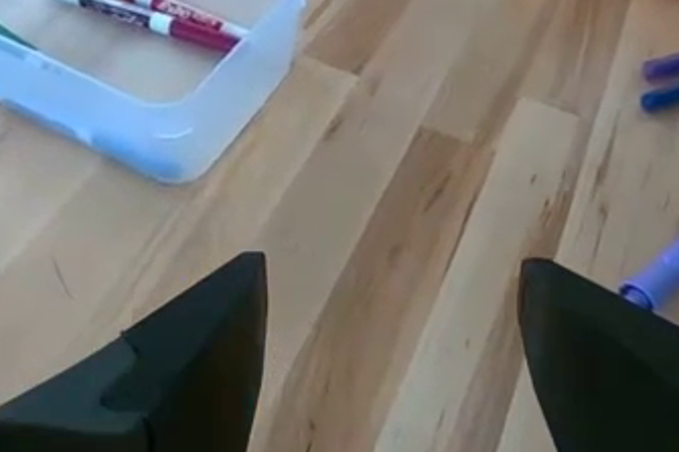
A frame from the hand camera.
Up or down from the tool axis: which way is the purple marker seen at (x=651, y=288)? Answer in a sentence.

It's down.

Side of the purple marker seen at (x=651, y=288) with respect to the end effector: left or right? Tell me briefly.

Right, as far as I can tell.

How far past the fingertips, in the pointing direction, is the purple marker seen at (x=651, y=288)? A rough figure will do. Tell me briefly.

The purple marker seen at (x=651, y=288): 16 centimetres.

